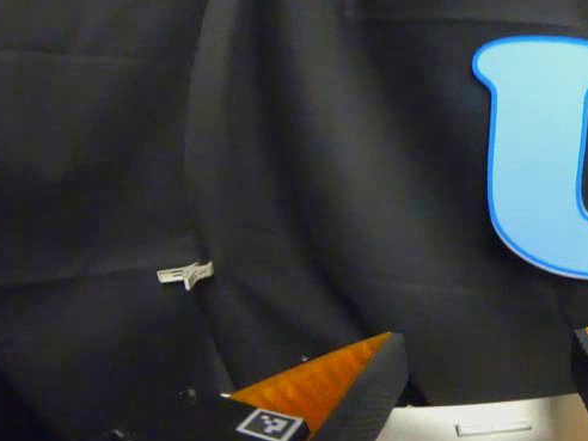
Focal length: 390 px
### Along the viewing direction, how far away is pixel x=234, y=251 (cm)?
68.1

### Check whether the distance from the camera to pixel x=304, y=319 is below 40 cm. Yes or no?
No.

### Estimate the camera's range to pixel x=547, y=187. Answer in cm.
34.2

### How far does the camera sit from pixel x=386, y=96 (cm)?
45.7

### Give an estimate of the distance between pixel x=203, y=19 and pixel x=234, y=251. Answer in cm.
45.8

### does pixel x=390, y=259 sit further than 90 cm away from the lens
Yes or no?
No.

